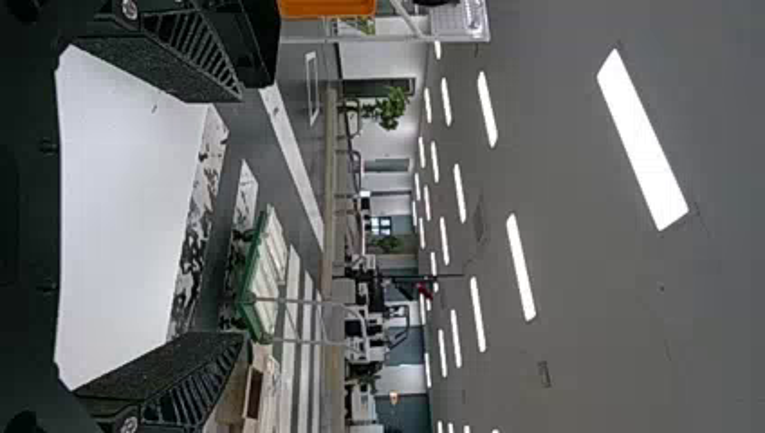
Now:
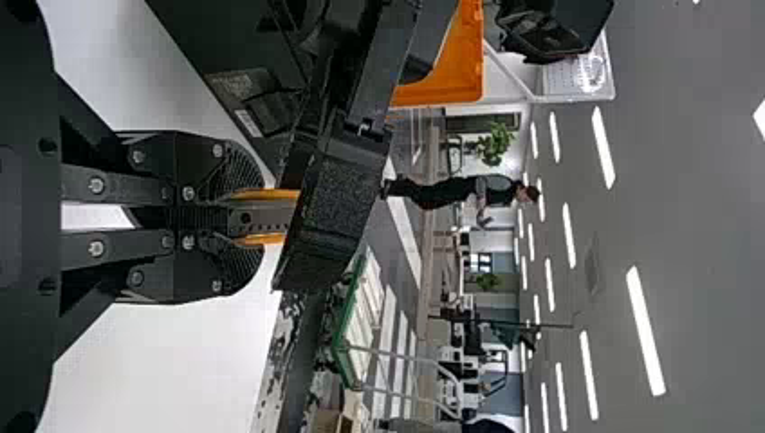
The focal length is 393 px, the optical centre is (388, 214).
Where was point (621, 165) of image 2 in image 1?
[502, 125]
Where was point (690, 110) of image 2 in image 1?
[554, 74]
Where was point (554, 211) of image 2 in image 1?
[447, 172]
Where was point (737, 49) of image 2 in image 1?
[586, 21]
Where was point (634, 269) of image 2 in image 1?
[512, 216]
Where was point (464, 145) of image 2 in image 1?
[362, 108]
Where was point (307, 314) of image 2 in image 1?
[208, 271]
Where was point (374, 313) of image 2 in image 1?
[278, 269]
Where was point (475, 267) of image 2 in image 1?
[376, 231]
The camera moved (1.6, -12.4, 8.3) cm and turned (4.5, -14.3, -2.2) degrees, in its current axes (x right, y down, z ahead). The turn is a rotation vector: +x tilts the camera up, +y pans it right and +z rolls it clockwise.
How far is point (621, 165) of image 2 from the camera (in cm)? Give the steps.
Same point in image 1: (502, 125)
Lens distortion: small
Without the rotation = (502, 125) rotated by (-4.5, 14.3, 2.2) degrees = (620, 156)
Disparity in y = 156 - 165 = -9 px, too small to triangulate
Depth by eye ≈ 472.8 cm
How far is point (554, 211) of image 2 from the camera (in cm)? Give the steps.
Same point in image 1: (447, 172)
Lens distortion: small
Without the rotation = (447, 172) rotated by (-4.5, 14.3, 2.2) degrees = (554, 206)
Disparity in y = 206 - 211 = -5 px, too small to triangulate
Depth by eye ≈ 862.2 cm
